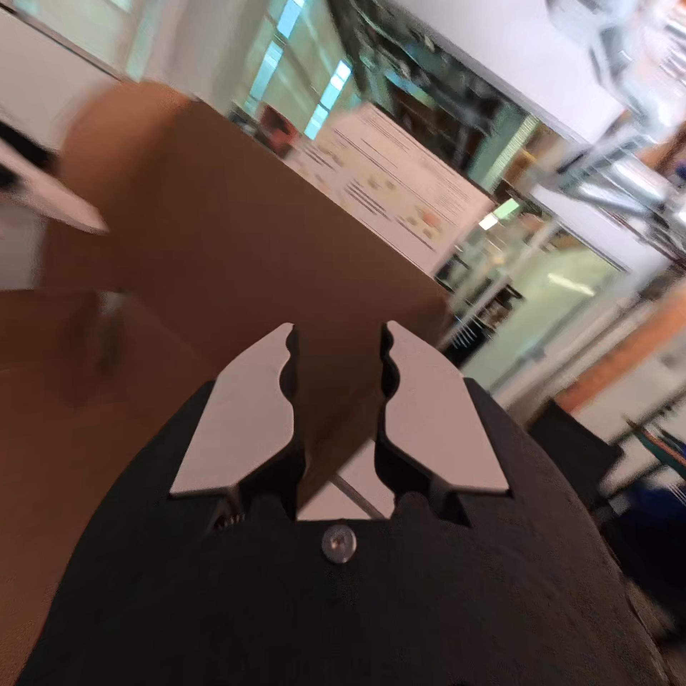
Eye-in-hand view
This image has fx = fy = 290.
Q1. Does the camera see pixel x=427, y=81 from a shorter distance than pixel x=220, y=21?
A1. No

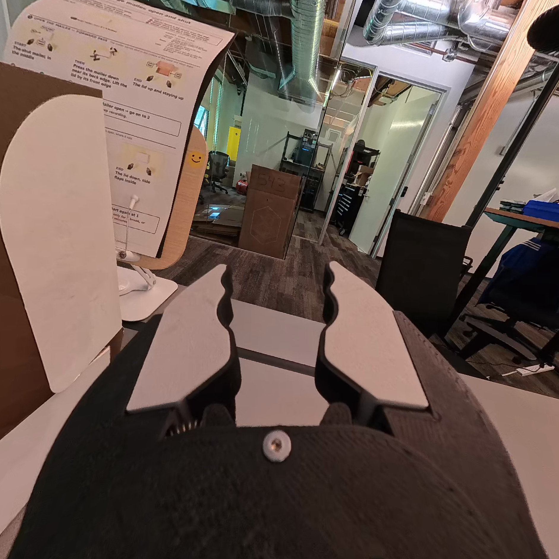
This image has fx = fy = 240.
Q2. Does the camera see pixel x=379, y=152 from a shorter distance than pixel x=486, y=128?
A2. No

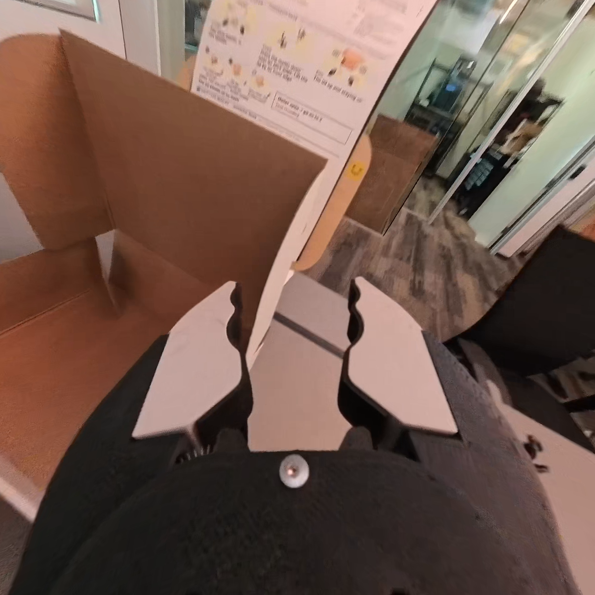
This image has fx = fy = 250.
Q3. Does the camera see pixel x=97, y=292 from a shorter distance than pixel x=191, y=1?
A3. Yes

